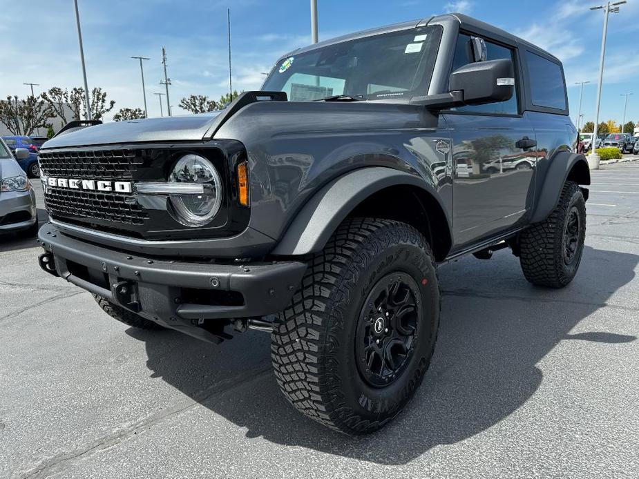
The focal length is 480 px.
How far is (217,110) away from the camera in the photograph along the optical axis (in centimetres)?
226

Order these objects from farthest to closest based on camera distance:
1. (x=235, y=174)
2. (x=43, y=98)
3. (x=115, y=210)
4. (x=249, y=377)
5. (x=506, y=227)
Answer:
1. (x=43, y=98)
2. (x=506, y=227)
3. (x=249, y=377)
4. (x=115, y=210)
5. (x=235, y=174)

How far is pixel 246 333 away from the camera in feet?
10.9

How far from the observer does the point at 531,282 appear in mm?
4188

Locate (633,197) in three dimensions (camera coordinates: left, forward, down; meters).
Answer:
(-7.18, 11.05, -0.97)

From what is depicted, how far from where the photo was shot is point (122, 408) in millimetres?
2395

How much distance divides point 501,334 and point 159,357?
2.23m

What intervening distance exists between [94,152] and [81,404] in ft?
4.22

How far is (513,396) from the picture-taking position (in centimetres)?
242

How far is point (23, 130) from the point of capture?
46.1 m

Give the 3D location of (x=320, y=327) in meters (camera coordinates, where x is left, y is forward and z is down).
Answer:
(0.00, 1.83, 0.33)

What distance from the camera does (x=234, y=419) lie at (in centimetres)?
229

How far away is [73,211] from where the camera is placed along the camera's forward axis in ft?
7.80

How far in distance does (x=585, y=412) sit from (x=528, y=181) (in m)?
1.76

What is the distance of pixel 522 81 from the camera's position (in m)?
3.58

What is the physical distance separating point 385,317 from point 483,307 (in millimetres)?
1891

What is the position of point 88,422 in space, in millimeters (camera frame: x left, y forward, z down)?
(1095, 2283, 865)

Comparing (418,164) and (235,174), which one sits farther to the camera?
(418,164)

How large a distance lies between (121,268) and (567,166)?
3.44m

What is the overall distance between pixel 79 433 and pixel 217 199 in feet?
4.33

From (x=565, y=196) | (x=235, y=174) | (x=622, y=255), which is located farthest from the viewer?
(x=622, y=255)

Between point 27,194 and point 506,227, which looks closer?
point 506,227
